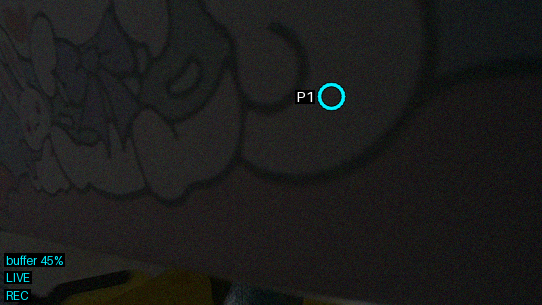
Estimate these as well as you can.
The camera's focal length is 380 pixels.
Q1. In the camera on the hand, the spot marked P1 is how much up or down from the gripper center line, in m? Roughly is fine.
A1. up 0.06 m

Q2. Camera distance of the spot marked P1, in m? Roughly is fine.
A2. 0.04 m

